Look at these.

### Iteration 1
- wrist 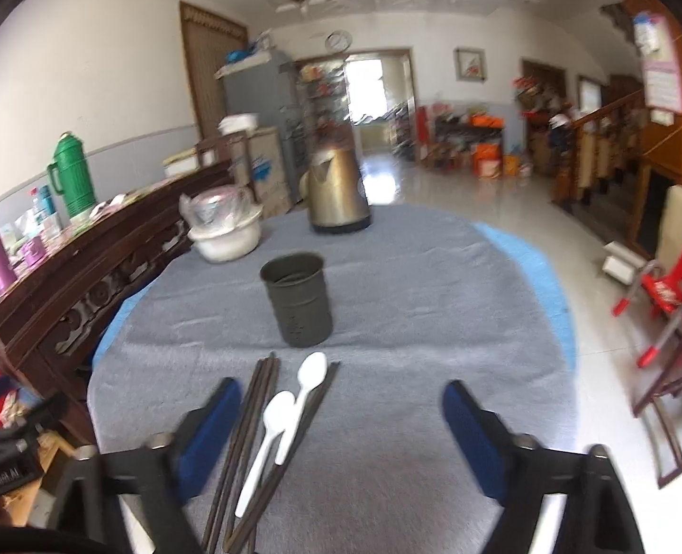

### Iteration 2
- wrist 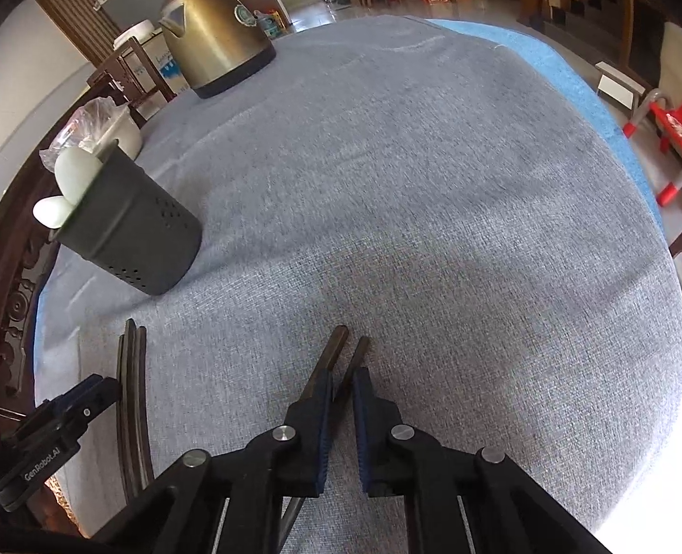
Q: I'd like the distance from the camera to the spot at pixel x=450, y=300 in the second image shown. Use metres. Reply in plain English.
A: Approximately 0.13 meters.
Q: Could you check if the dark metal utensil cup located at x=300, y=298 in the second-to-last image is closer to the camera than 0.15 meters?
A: no
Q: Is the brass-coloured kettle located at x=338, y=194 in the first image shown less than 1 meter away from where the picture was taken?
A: yes
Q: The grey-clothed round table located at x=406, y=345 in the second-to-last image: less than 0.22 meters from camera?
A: no
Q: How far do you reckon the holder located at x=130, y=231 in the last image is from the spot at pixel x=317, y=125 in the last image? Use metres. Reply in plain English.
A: Close to 0.17 meters.
